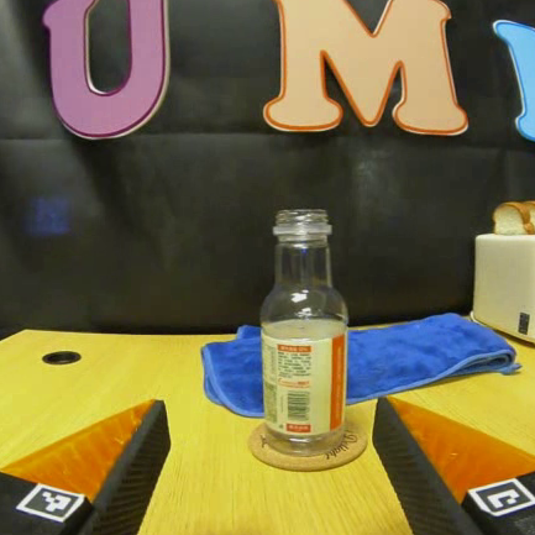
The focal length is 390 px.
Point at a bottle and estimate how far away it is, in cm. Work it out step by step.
Position in the image: (299, 314)
Endpoints: (262, 332), (346, 332)
Apparent size = 346 - 262 = 84 px
Real size: about 5.3 cm
Depth = focal length * real size / apparent size = 390 * 5.3 / 84 = 24.6 cm
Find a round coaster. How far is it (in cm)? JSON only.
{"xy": [353, 440], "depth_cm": 25.7}
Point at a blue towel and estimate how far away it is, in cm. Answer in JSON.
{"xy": [409, 353], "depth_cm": 39.0}
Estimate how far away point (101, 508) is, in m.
0.070
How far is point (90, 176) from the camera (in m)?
0.525
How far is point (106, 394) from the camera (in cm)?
35.1
